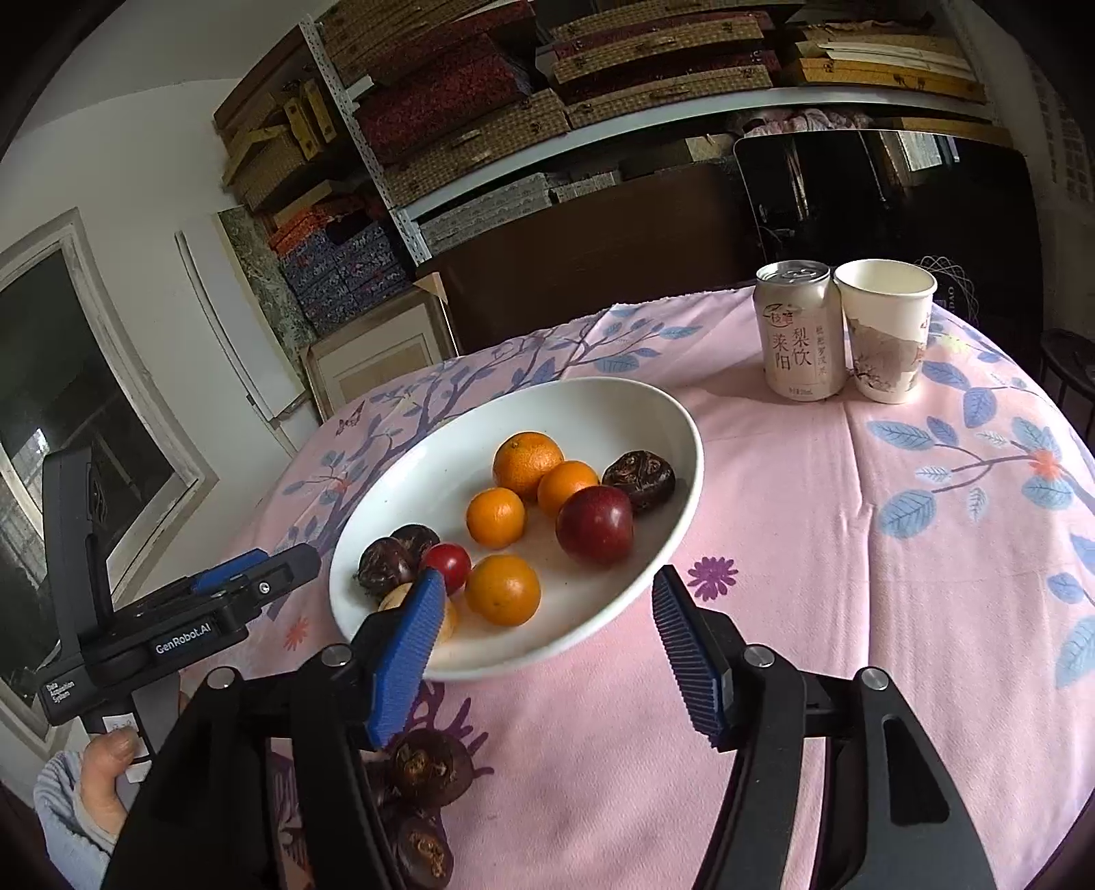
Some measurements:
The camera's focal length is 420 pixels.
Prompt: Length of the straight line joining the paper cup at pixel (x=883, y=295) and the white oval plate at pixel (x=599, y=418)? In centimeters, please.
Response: That's roughly 21.9 centimeters.

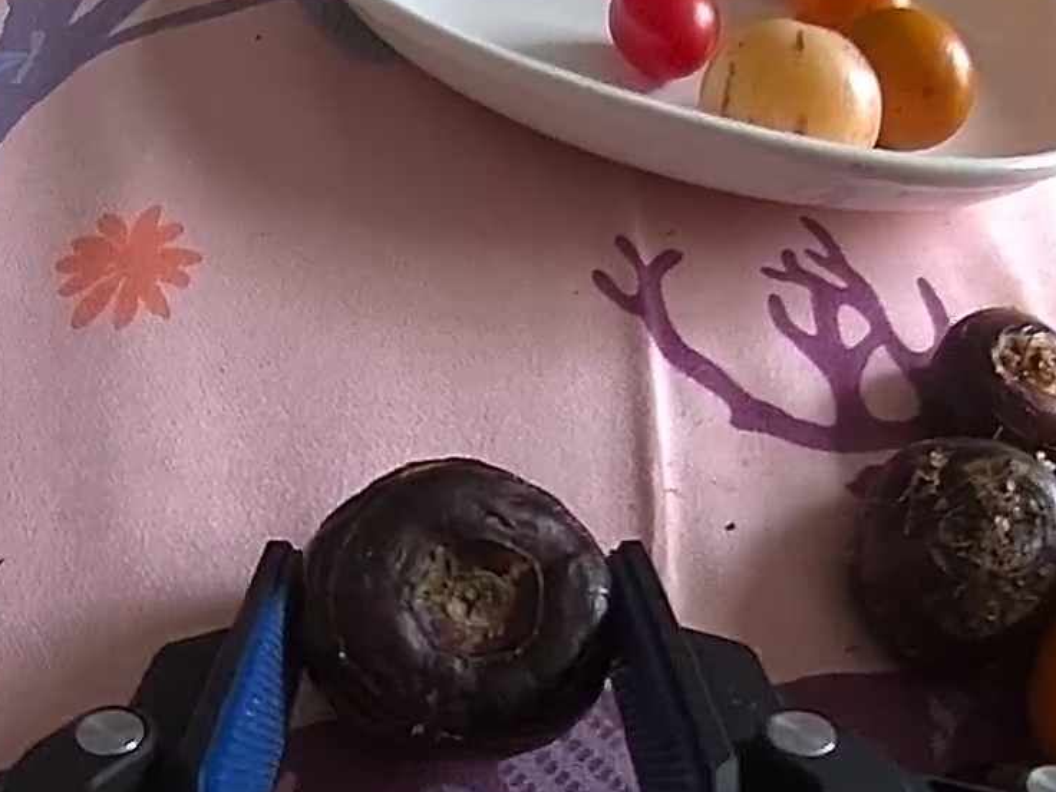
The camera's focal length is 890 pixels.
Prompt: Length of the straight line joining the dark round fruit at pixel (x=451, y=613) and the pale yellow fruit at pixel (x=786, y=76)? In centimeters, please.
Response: That's roughly 12.5 centimeters.

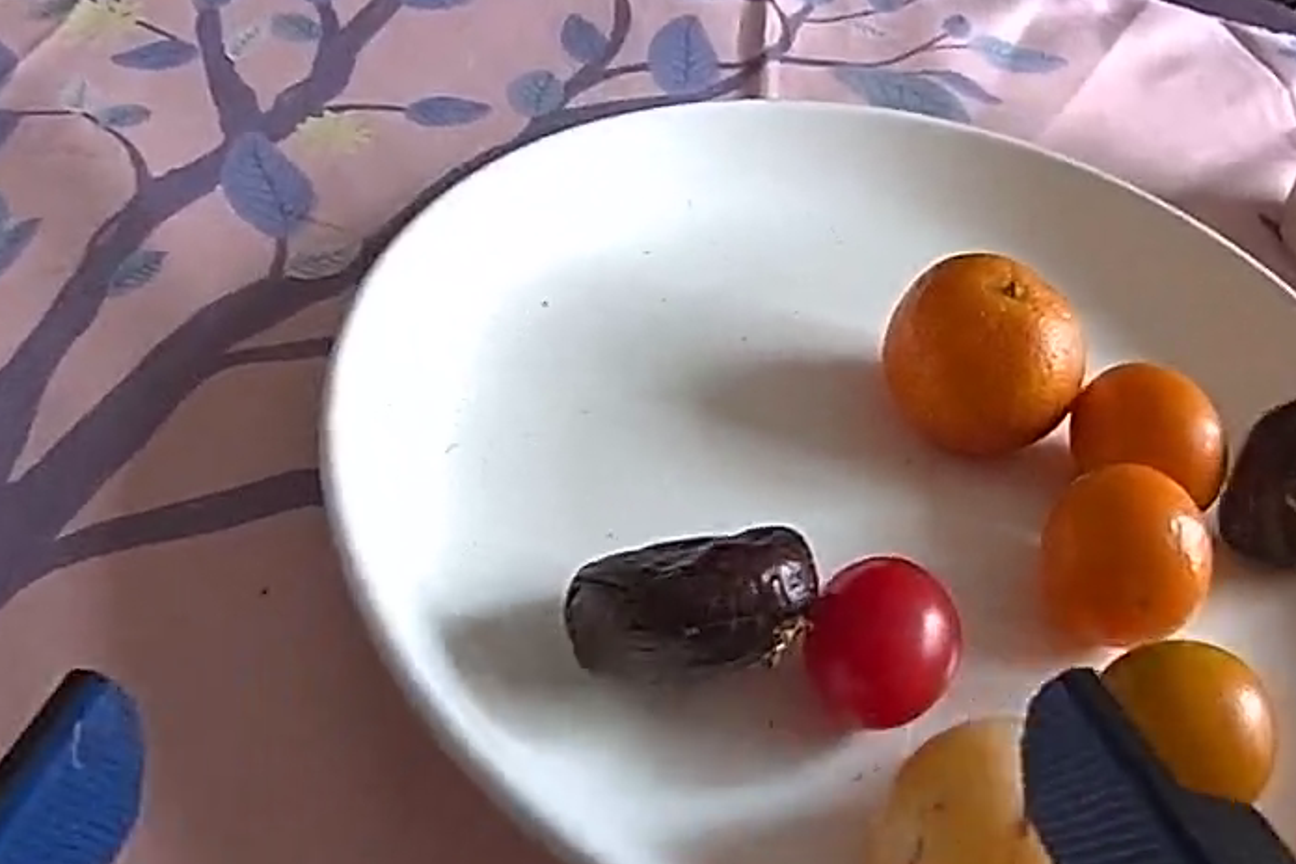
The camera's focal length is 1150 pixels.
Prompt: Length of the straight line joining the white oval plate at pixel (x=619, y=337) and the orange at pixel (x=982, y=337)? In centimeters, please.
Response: That's roughly 8.6 centimeters.

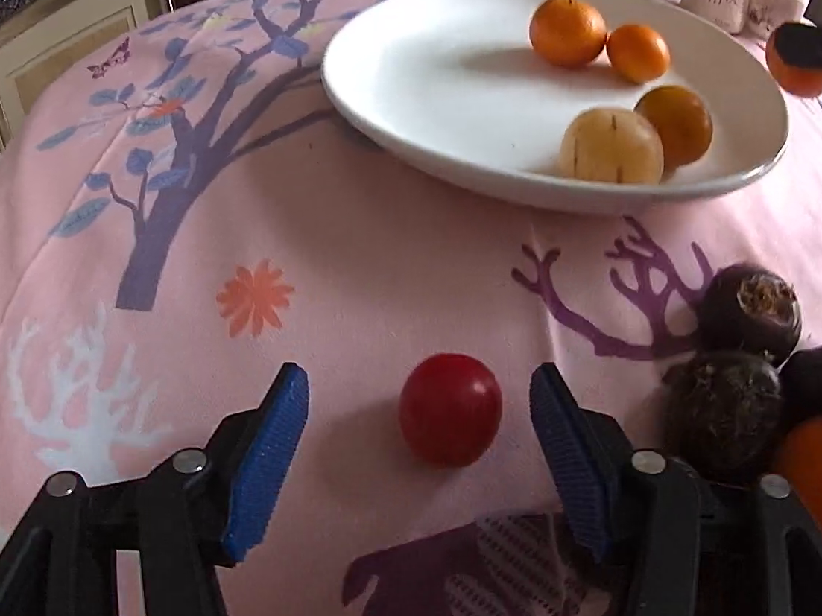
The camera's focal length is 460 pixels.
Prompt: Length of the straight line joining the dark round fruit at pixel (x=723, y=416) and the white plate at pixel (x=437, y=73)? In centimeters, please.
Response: That's roughly 22.7 centimeters.

